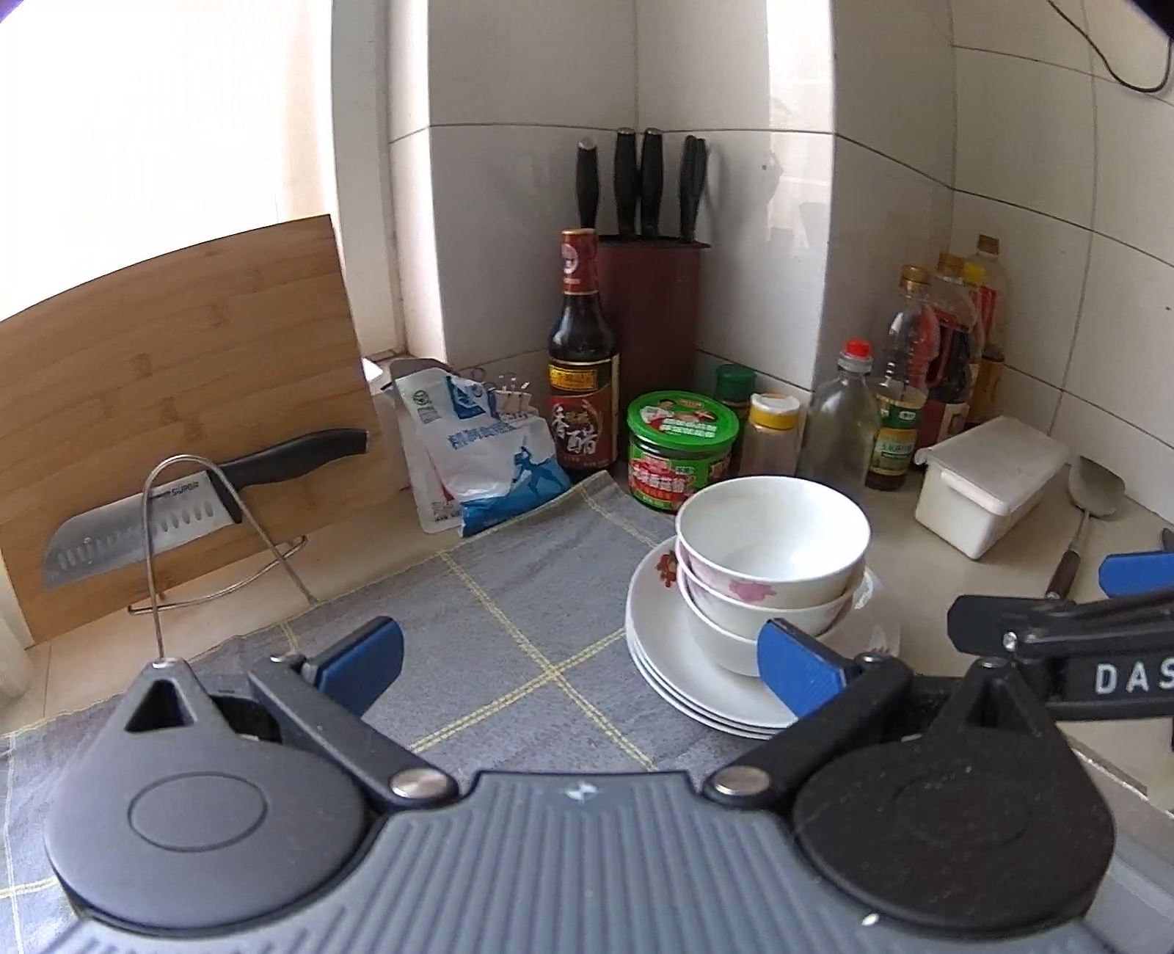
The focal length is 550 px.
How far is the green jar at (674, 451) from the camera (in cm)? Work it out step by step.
Physical size ≈ 9.2 cm
Opposite edges: (629, 451), (730, 451)
Size in pixels = 730 - 629 = 101 px
Distance from the camera = focal length × physical size / size in pixels = 550 × 9.2 / 101 = 50.1 cm
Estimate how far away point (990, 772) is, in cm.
4.8
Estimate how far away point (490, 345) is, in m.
0.548
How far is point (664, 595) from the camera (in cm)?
36.2
